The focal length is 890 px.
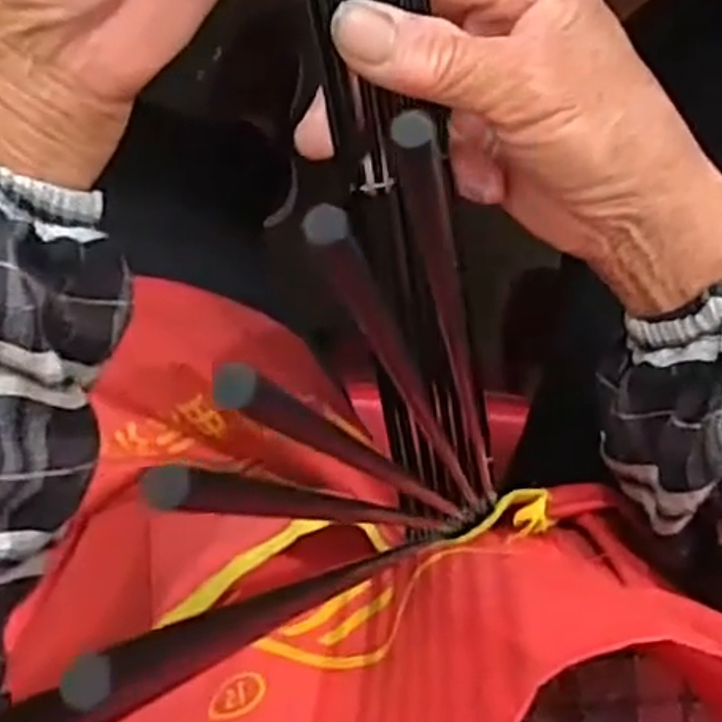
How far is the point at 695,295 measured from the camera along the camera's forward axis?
0.876 ft

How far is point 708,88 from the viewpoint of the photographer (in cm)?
47.8

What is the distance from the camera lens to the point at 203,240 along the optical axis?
67.4 cm

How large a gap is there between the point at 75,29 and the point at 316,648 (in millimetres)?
167

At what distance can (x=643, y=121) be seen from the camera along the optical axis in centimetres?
24.5

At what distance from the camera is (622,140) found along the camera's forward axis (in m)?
0.244

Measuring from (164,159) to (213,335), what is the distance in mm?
231

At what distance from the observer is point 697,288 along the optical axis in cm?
26.7

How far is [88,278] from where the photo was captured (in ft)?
0.884

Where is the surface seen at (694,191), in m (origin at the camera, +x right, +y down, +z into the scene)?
(0.101, -0.051, 0.256)

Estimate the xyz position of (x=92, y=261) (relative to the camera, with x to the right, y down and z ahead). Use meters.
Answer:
(-0.078, -0.031, 0.270)

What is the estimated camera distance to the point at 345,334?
2.383 feet

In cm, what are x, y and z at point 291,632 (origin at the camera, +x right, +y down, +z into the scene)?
(-1.5, 6.2, 22.6)

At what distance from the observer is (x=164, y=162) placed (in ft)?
2.115
